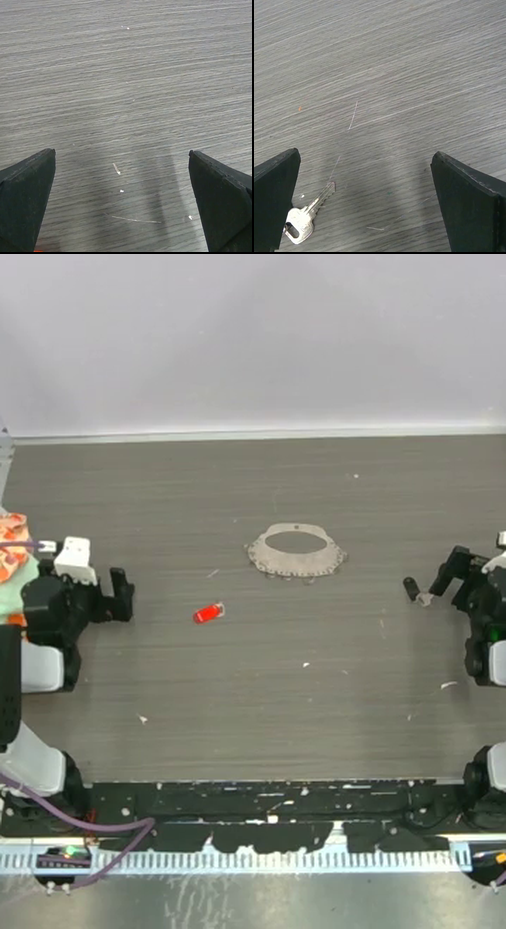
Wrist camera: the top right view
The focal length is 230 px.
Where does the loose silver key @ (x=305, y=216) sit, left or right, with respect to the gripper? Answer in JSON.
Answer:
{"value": "left"}
